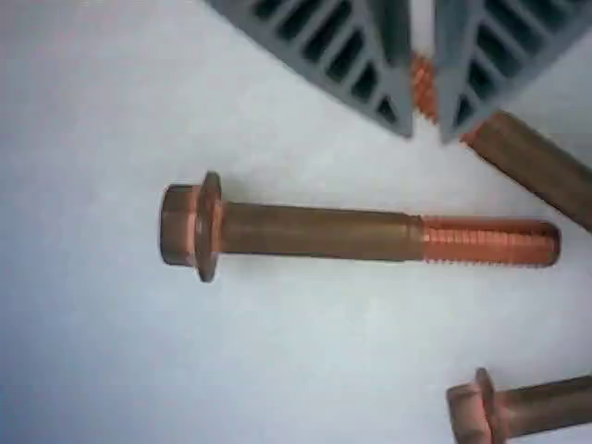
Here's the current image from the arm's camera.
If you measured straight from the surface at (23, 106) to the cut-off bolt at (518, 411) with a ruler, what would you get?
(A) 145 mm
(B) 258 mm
(B)
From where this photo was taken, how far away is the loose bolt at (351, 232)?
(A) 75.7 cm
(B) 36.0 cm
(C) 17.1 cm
(C)
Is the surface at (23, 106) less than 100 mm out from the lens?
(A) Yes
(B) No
(B)
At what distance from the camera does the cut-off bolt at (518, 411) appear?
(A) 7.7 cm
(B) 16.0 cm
(B)
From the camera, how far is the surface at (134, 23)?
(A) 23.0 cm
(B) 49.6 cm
(A)
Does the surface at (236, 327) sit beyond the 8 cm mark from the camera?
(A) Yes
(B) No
(A)
